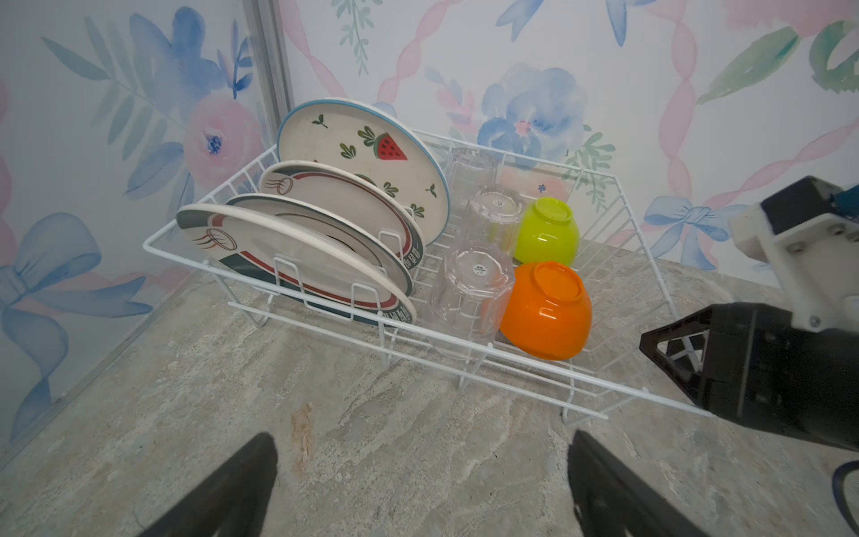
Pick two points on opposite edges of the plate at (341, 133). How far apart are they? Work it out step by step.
Real size ≈ 17.6 cm
Edges: (289, 112), (449, 200)
Size in the image = √((449 - 289)² + (200 - 112)²) = 183 px
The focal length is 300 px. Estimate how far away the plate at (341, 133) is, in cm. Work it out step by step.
Depth = focal length · real size / size in the image = 300 · 17.6 / 183 = 28.9 cm
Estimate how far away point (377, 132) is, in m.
0.289
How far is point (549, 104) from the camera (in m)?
0.428
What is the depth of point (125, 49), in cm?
29.1
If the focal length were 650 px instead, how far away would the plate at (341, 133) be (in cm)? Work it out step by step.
Depth = focal length · real size / size in the image = 650 · 17.6 / 183 = 62.5 cm
